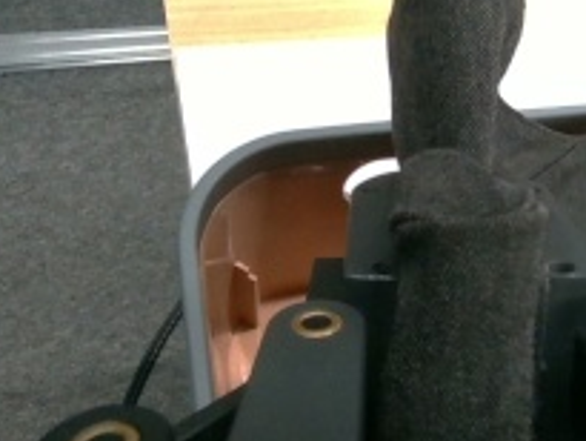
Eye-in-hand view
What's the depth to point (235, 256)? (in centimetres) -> Approximately 21.4cm
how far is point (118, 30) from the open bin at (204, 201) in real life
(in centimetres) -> Approximately 112.5cm
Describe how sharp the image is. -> Somewhat blurry and low-resolution.
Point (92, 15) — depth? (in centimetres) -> Approximately 123.5cm
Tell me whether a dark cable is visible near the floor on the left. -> Yes, there is one.
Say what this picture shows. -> Dark gripper parts and a dark grey fabric-covered form are in front of an open container with a grey rim and a brownish-orange interior, with a white surface behind it and grey carpet to the left.
